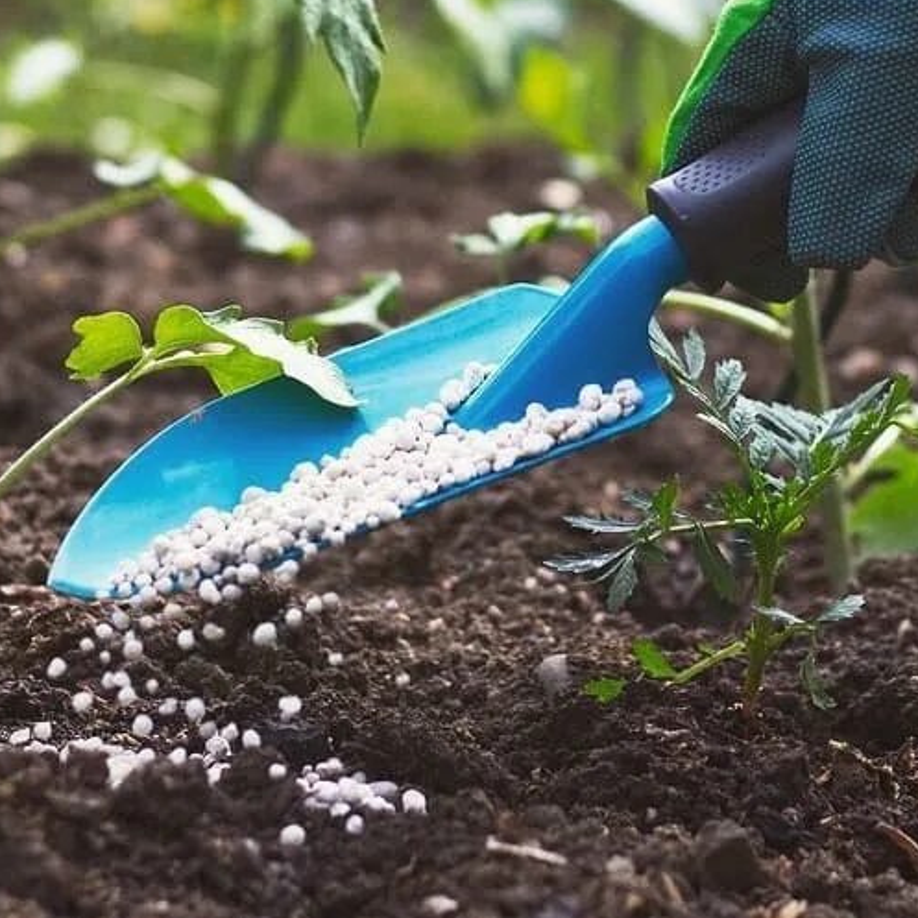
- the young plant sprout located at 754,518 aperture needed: 10 cm
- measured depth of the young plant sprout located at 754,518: 73 cm
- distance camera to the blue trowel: 75 cm
